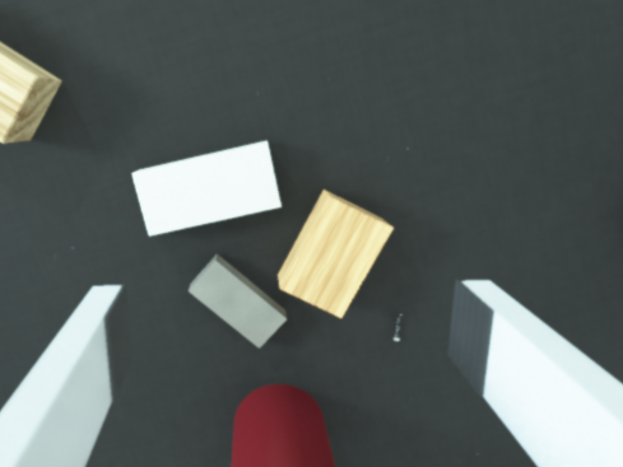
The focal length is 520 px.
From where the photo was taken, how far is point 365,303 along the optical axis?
0.371 m

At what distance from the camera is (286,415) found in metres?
0.340

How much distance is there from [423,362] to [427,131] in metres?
0.163

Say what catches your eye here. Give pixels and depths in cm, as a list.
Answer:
- box (207,188): 31.8 cm
- bolt (398,327): 37.4 cm
- block (333,253): 32.8 cm
- mug (283,456): 29.9 cm

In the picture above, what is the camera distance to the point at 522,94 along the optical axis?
0.351 meters

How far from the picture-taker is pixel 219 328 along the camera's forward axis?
0.364 m

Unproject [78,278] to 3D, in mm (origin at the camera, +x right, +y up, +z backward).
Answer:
(-164, -31, -344)

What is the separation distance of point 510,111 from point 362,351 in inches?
7.43

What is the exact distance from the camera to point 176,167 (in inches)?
12.32

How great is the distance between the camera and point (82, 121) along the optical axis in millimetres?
321

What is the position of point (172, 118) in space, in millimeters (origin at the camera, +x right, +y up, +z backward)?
(-91, 75, -328)

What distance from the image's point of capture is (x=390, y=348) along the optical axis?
0.381m

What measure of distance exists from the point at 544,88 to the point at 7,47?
340 mm

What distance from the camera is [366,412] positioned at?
391mm
